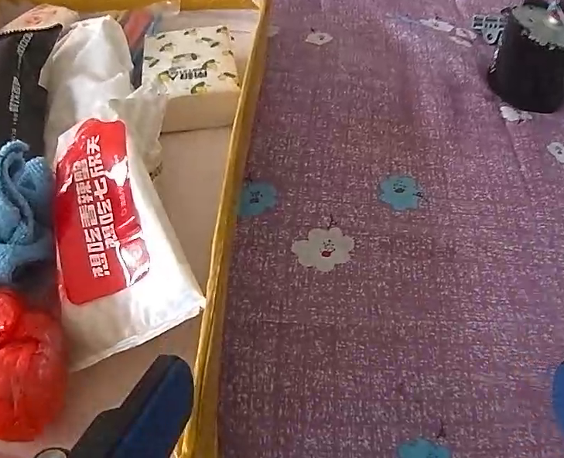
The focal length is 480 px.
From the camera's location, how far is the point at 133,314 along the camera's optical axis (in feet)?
0.505

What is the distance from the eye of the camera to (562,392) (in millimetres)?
93

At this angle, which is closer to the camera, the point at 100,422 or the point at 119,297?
the point at 100,422

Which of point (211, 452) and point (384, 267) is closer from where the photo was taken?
point (211, 452)

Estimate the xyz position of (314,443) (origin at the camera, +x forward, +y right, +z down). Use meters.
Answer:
(0.153, 0.009, 0.074)

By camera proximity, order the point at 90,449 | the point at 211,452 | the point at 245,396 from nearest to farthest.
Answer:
1. the point at 90,449
2. the point at 211,452
3. the point at 245,396

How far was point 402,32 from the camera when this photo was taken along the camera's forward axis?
0.315 m

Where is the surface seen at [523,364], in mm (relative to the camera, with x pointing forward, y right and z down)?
(167, 94, 55)

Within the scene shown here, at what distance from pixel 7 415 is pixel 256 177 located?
6.11 inches

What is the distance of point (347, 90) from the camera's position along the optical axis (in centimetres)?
27.5

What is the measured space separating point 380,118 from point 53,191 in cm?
17.6

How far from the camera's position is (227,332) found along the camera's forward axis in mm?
181

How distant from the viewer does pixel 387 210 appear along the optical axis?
0.218m

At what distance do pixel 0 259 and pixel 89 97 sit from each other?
0.100m

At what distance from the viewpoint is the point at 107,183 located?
0.571 feet

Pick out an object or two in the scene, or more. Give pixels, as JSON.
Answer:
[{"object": "yellow box", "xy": [228, 138]}]

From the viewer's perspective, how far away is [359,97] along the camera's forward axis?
272 millimetres

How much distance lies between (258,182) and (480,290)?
0.115 m
